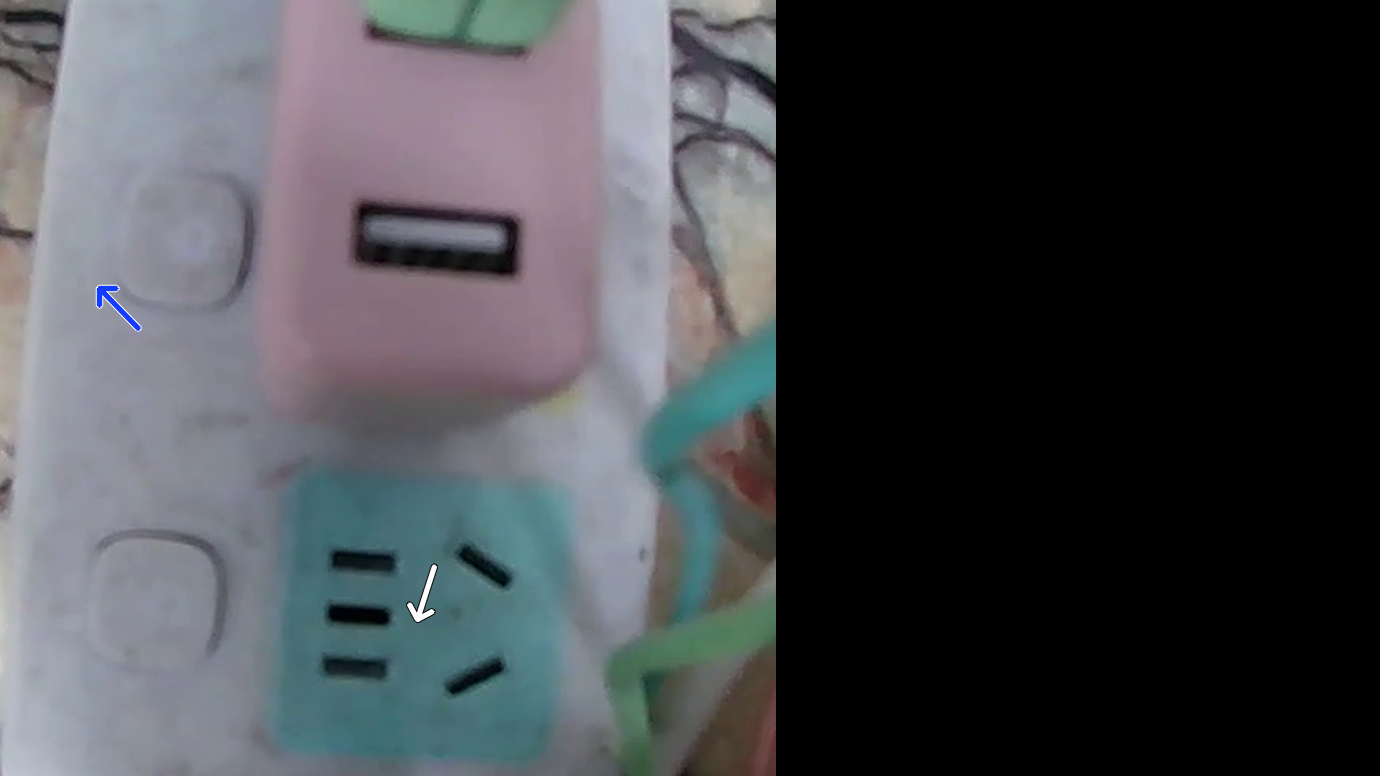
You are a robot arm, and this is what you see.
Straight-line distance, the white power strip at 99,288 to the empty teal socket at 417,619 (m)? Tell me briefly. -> roughly 0.05 m
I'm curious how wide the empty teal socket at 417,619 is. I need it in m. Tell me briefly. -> About 0.03 m, judging by the image.
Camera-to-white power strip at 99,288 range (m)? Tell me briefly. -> Looks like 0.12 m.
